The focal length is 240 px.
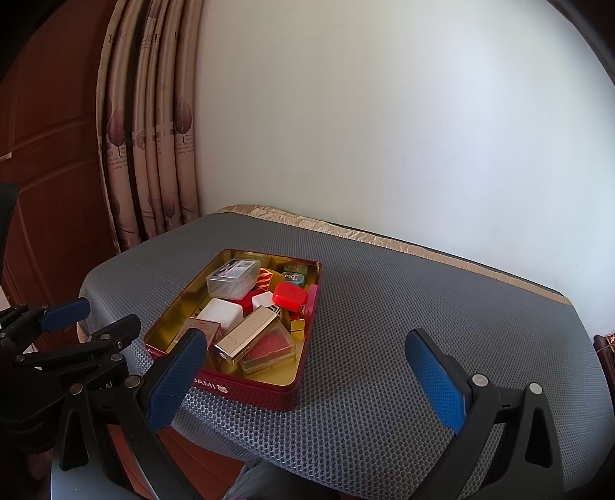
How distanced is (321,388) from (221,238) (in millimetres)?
437

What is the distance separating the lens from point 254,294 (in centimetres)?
34.7

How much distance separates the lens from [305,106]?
579mm

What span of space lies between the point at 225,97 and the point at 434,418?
100.3 cm

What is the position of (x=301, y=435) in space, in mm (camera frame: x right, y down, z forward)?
(-4, 168, 183)

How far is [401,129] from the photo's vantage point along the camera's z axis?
49.5 centimetres

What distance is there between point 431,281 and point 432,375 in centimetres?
40.9

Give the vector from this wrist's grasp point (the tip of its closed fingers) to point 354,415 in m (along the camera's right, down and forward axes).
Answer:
(0.050, 0.124, 0.075)

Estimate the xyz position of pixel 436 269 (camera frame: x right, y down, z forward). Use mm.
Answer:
(294, 19, 476)

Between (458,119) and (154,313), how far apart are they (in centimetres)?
75.1

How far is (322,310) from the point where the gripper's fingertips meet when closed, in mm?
227

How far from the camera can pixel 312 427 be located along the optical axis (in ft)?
0.63

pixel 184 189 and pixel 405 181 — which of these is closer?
pixel 405 181

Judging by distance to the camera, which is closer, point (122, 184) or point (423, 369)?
point (423, 369)

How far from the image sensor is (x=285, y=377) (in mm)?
246

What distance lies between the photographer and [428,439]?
169 millimetres

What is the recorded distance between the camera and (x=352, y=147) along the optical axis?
57.8cm

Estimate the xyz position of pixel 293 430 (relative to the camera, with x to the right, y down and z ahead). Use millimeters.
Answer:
(-12, 165, 187)

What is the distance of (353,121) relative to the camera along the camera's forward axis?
0.54 meters

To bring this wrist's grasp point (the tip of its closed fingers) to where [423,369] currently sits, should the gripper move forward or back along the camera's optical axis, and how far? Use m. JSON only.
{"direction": "back", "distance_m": 0.046}

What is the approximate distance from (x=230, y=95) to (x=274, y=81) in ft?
0.62

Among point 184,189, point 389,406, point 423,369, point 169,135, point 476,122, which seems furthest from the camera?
point 184,189

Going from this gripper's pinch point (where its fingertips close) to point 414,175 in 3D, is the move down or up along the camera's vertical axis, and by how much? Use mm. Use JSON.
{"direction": "up", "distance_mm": 255}

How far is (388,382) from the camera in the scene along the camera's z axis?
24.0 cm

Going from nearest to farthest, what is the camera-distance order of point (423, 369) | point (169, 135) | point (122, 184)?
point (423, 369) → point (122, 184) → point (169, 135)

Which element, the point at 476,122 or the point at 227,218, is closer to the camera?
the point at 476,122

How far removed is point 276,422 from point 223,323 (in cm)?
13.4
